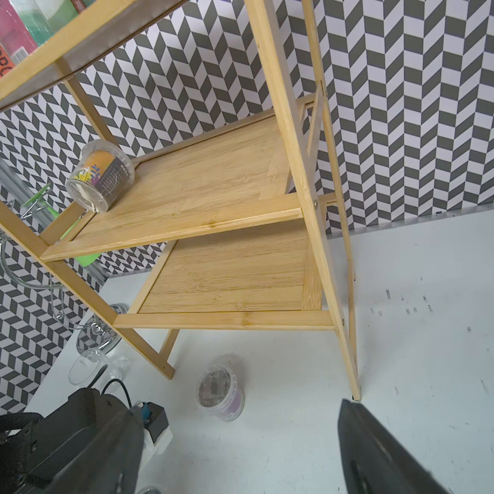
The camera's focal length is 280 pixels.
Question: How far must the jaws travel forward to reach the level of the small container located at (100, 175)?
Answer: roughly 0.294 m

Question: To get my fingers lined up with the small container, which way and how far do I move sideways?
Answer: 0.150 m left

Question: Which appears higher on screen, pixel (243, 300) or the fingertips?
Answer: pixel (243, 300)

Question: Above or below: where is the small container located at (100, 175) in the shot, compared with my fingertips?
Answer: above

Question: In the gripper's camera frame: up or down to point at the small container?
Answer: up

